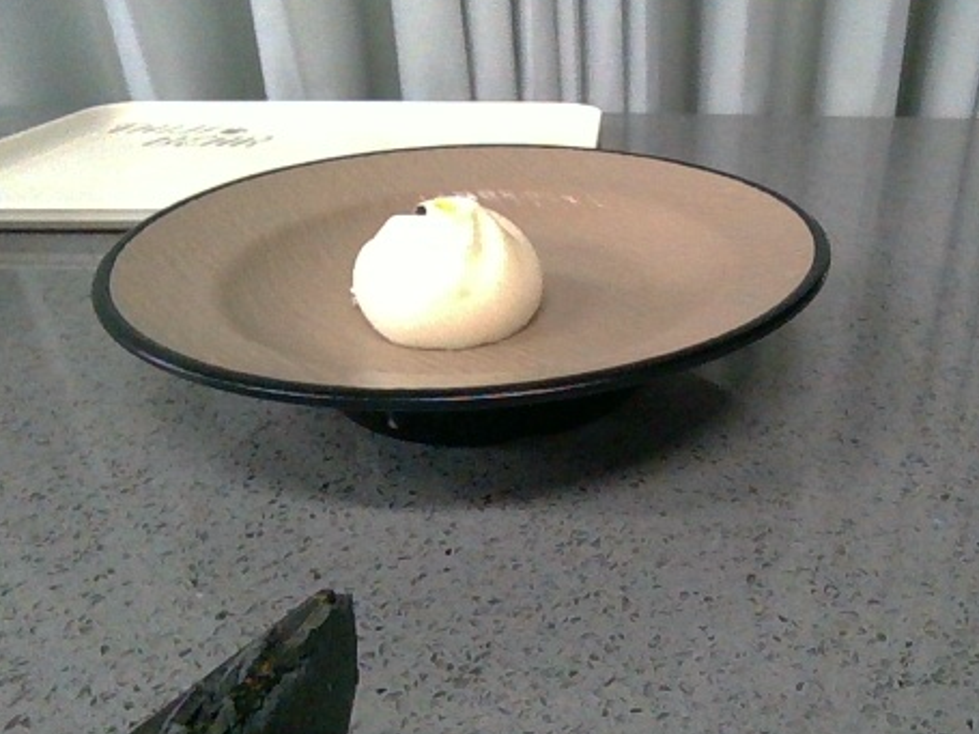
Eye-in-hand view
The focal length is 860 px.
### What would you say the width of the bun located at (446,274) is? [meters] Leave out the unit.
0.057

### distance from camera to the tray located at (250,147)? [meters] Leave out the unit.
0.567

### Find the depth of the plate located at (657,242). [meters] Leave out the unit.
0.324

